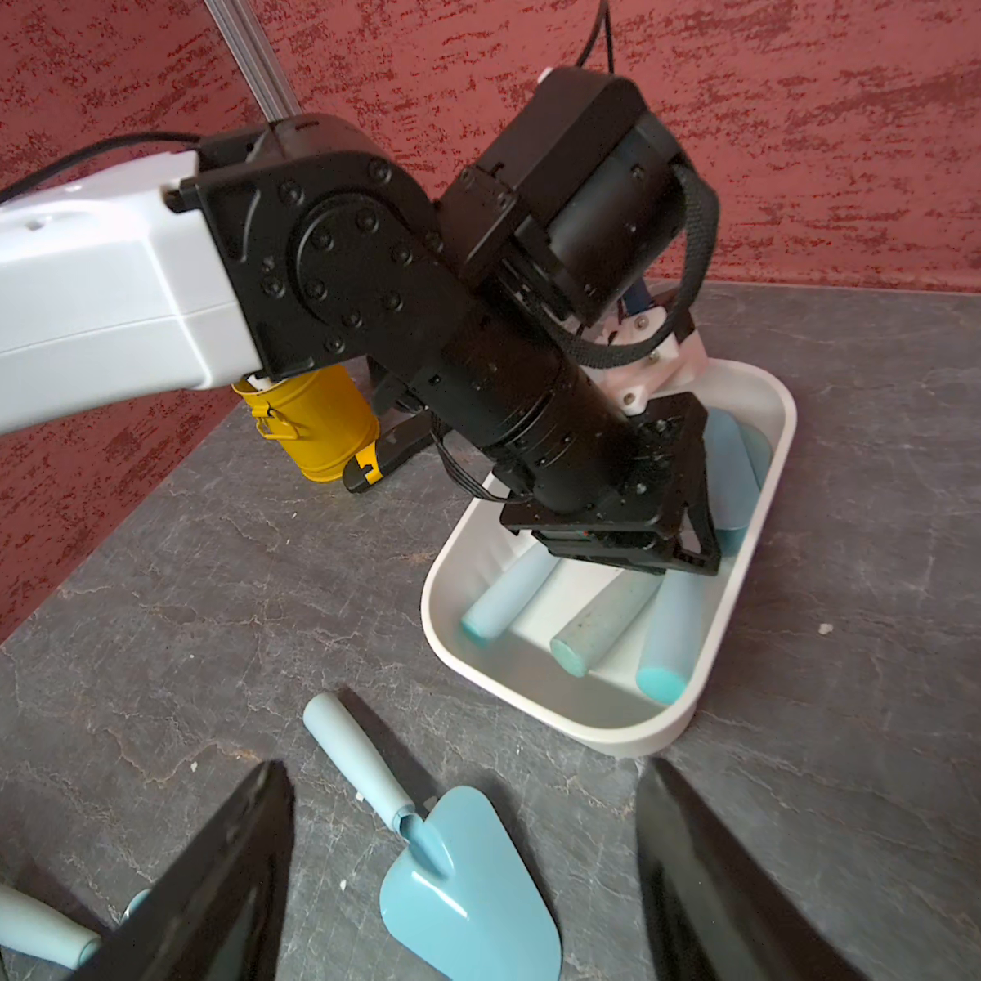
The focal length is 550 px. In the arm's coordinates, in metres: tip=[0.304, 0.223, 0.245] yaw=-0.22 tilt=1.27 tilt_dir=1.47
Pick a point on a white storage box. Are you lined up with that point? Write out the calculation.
White storage box: pixel (752, 396)
Spot straight below the gripper: (646, 968)
Error right in the picture ≈ 0.134 m
Error up in the picture ≈ 0.256 m
Picture right, in the arm's axes = (cos(yaw), sin(yaw)) = (cos(-0.22), sin(-0.22)) = (0.976, -0.218)
Picture up, in the arm's axes = (-sin(yaw), cos(yaw)) = (0.218, 0.976)
Move = error right × picture right + error up × picture up = 0.134 × (0.976, -0.218) + 0.256 × (0.218, 0.976) = (0.187, 0.221) m
Goal = tip + move = (0.304, 0.223) + (0.187, 0.221) = (0.491, 0.444) m
Length of the move = √(0.187² + 0.221²) = 0.289 m
Lined up (within 0.02 m)? 0.289 ≥ 0.02, so no
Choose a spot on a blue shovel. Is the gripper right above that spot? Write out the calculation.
Blue shovel: pixel (463, 907)
Spot straight below the gripper: (646, 968)
Error right in the picture ≈ -0.080 m
Error up in the picture ≈ 0.021 m
Picture right, in the arm's axes = (cos(yaw), sin(yaw)) = (cos(-0.22), sin(-0.22)) = (0.976, -0.218)
Picture up, in the arm's axes = (-sin(yaw), cos(yaw)) = (0.218, 0.976)
Move = error right × picture right + error up × picture up = -0.080 × (0.976, -0.218) + 0.021 × (0.218, 0.976) = (-0.074, 0.038) m
Goal = tip + move = (0.304, 0.223) + (-0.074, 0.038) = (0.230, 0.261) m
Length of the move = √((-0.074)² + 0.038²) = 0.083 m
Lined up (within 0.02 m)? 0.083 ≥ 0.02, so no
